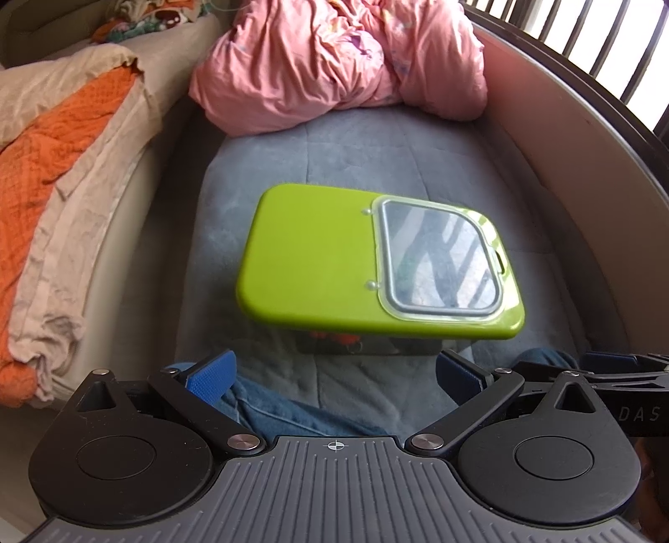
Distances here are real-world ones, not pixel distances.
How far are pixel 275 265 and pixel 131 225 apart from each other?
0.716 metres

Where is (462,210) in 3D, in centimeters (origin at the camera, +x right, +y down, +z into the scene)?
(21.4, -11.2, 47.0)

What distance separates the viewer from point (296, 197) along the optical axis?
44.2cm

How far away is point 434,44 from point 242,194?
68.1 cm

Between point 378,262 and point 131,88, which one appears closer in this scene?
point 378,262

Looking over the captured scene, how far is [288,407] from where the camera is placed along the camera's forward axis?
1.108 ft

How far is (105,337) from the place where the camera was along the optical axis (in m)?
0.658

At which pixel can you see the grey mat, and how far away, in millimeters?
(376,146), 779 millimeters

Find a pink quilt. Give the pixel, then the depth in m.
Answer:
(334, 58), 0.605 m

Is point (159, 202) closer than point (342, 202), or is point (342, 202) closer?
point (342, 202)

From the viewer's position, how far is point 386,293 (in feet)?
1.193

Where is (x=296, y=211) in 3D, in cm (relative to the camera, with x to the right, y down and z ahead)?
(-5.0, -9.3, 42.4)

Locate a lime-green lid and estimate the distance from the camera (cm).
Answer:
[309, 259], 37.8 cm

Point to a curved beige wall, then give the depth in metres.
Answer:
[586, 176], 0.537 metres

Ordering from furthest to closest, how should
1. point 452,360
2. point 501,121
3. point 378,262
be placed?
1. point 501,121
2. point 378,262
3. point 452,360

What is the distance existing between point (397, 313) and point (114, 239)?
781 mm

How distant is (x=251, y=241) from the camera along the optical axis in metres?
0.384

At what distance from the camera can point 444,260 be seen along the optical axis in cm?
40.7

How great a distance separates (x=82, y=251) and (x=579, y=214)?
1.173 metres

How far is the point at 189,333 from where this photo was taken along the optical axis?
18.45 inches

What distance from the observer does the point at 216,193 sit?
0.622 m
